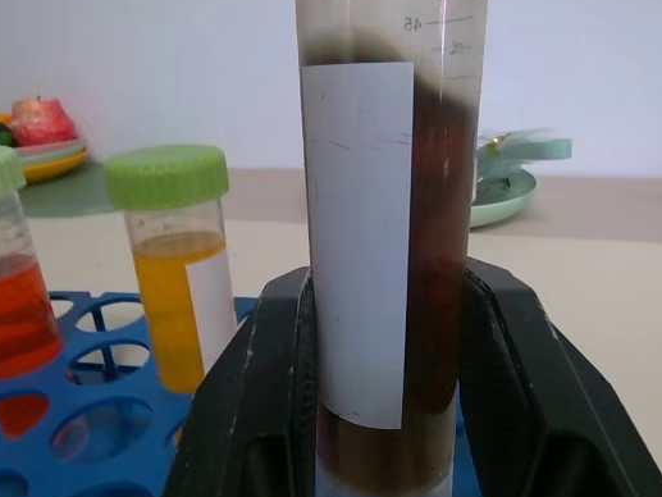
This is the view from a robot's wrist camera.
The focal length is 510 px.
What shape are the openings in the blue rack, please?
Round holes

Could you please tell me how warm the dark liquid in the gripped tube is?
I'm sorry, but a photo can't show the temperature of the liquid.

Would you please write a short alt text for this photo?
A black gripper holds a clear tube of dark brown liquid with a blank white label, in front of a blue rack holding other tubes.

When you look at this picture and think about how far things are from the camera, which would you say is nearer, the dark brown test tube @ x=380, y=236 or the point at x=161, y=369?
The dark brown test tube @ x=380, y=236

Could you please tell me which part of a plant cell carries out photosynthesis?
Photosynthesis takes place in the chloroplasts.

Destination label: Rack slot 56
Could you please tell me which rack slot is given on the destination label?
Slot 56

